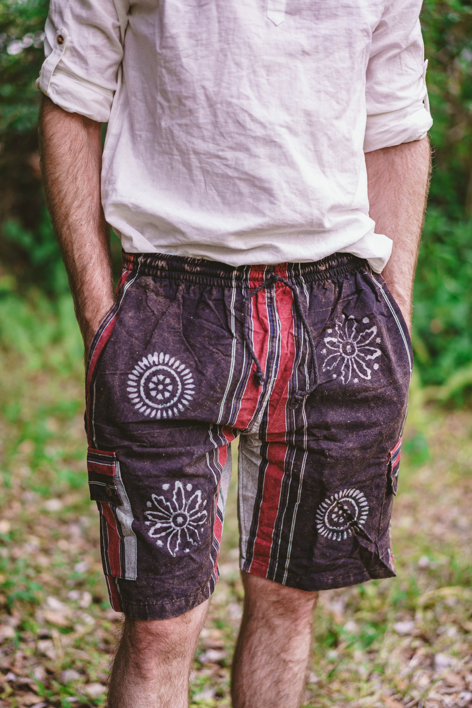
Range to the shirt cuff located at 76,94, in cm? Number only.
123.5
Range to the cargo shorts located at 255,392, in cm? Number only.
125.1
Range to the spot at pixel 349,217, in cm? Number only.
127.0
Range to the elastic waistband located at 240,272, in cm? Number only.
124.6
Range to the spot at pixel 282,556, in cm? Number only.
134.4
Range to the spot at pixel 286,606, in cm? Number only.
138.1
